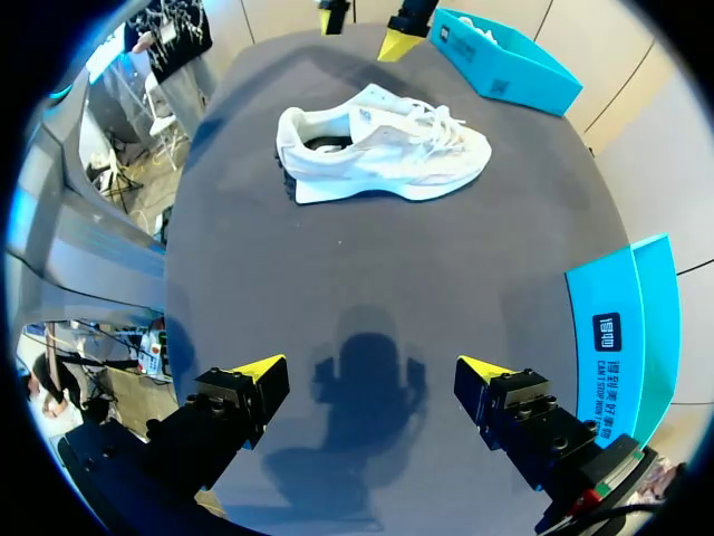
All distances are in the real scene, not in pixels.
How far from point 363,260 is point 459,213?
0.148 m

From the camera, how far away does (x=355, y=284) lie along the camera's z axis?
0.913 ft

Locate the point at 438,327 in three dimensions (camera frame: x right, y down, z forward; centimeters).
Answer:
(7.9, 6.4, 26.9)

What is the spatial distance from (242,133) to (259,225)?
0.221 meters

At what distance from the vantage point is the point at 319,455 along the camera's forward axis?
9.05 inches

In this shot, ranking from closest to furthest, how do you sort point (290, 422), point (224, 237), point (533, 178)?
point (290, 422) → point (224, 237) → point (533, 178)

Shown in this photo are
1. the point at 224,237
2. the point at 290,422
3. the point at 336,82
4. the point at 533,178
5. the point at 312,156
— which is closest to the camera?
the point at 312,156

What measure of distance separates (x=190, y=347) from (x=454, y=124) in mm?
474

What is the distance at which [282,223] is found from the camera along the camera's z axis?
0.964ft

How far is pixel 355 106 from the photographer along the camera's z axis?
0.228m

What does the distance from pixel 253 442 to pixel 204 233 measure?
1.101ft

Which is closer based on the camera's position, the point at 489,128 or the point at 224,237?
the point at 224,237

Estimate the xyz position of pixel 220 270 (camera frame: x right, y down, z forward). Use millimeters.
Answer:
(-213, -5, 278)

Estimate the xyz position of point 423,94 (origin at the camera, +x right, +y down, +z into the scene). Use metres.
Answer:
(0.101, -0.361, 0.361)

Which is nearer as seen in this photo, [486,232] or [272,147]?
[486,232]

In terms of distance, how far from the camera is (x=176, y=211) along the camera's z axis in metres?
0.299

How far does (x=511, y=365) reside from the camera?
10.12 inches

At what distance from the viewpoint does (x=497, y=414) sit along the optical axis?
0.073 m

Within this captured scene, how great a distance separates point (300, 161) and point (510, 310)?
316 millimetres

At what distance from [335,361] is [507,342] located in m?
0.221

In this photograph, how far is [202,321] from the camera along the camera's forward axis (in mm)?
262

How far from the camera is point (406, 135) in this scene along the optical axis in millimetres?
207

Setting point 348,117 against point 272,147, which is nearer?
point 348,117
